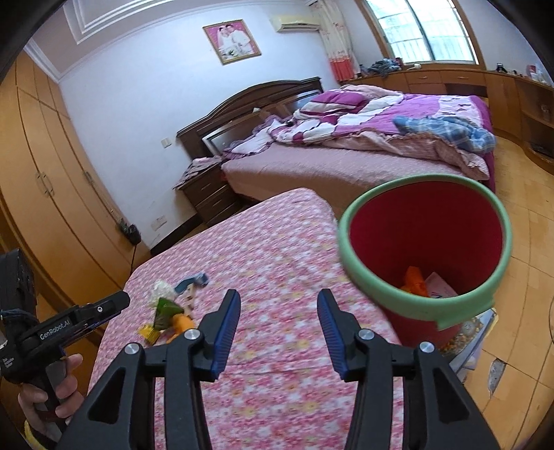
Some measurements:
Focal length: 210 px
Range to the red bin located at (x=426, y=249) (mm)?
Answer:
348 millimetres
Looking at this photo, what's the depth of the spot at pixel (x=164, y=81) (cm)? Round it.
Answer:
150 centimetres
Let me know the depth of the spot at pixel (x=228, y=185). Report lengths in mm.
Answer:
1914 millimetres
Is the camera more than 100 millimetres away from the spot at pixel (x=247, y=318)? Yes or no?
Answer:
yes
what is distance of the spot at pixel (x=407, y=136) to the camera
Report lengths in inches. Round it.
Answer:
22 inches
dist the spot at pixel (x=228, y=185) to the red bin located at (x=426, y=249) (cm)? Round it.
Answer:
182 centimetres
